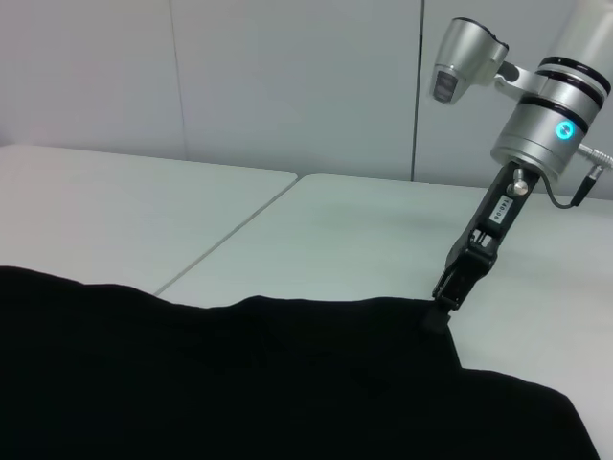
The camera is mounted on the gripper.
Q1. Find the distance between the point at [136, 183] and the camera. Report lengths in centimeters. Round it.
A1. 85

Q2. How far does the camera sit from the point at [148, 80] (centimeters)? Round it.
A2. 92

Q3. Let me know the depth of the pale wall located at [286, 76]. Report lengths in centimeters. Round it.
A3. 84

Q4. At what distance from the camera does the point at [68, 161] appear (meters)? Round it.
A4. 0.97

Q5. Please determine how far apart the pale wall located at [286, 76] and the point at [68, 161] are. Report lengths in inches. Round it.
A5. 16

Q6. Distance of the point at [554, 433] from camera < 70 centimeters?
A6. Yes.

